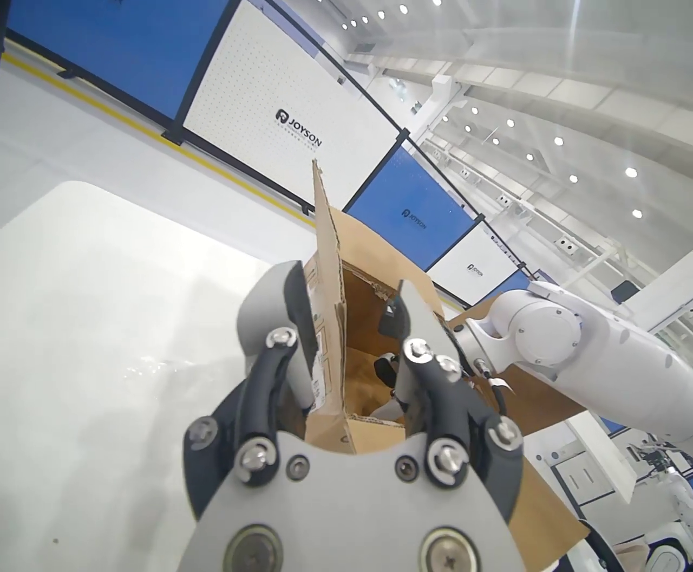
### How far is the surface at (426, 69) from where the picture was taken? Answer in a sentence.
It's roughly 6.53 metres from the lens.

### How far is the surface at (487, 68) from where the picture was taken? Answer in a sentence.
It's roughly 5.69 metres from the lens.

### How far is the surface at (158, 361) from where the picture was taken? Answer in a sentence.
It's roughly 0.28 metres from the lens.

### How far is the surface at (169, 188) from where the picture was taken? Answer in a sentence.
It's roughly 1.55 metres from the lens.

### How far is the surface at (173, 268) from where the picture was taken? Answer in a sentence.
It's roughly 0.38 metres from the lens.

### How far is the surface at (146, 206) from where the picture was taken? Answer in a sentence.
It's roughly 1.33 metres from the lens.

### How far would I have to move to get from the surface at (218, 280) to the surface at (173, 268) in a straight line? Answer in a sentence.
It comes to 0.07 metres.

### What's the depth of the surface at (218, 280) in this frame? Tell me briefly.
Roughly 0.42 metres.

